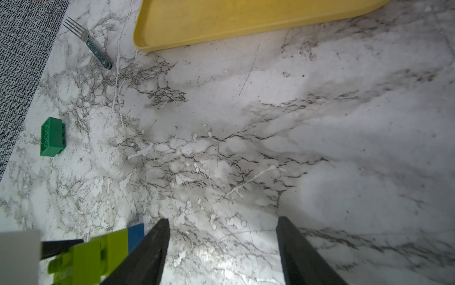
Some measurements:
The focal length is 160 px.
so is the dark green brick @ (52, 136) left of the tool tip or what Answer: yes
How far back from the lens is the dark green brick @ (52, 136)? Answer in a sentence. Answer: The depth is 295 millimetres.
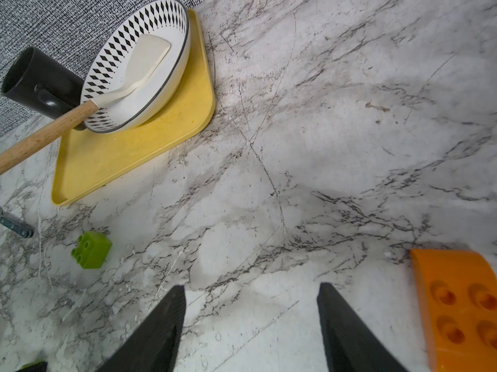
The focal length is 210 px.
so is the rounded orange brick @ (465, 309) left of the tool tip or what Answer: no
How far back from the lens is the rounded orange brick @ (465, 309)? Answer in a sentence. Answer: The depth is 108 millimetres.
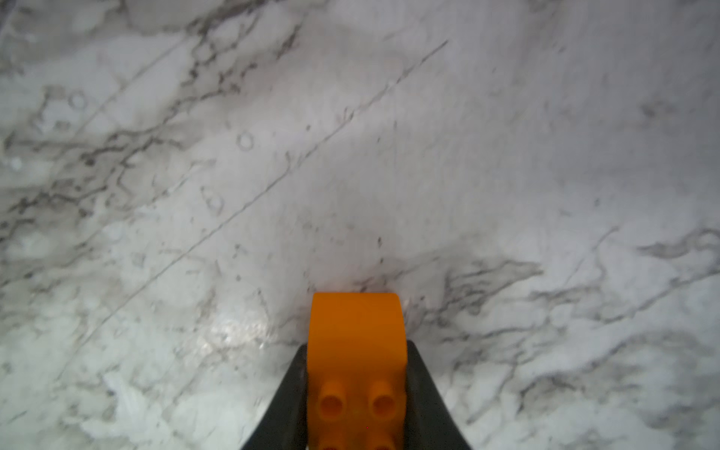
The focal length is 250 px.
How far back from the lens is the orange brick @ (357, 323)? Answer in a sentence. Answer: The depth is 81 millimetres.
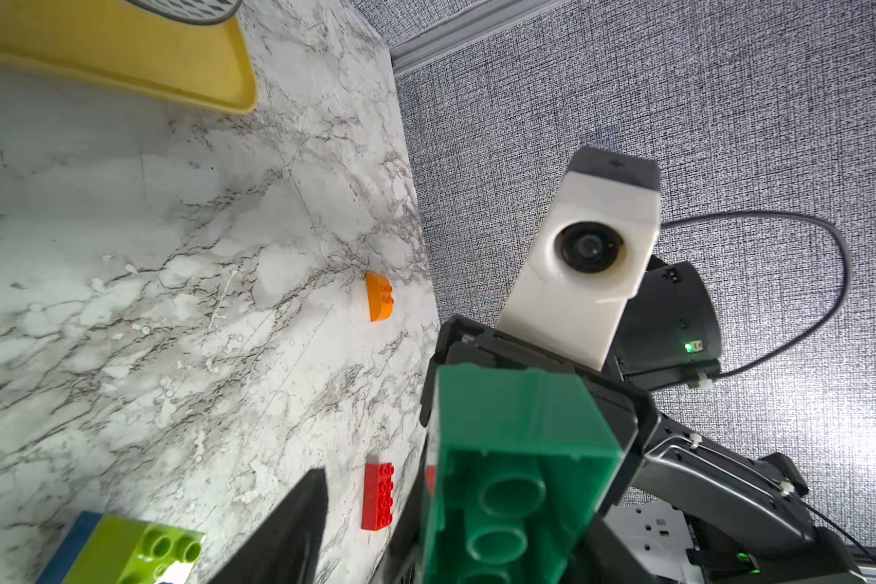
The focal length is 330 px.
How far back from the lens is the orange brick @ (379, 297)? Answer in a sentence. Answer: The depth is 429 millimetres.
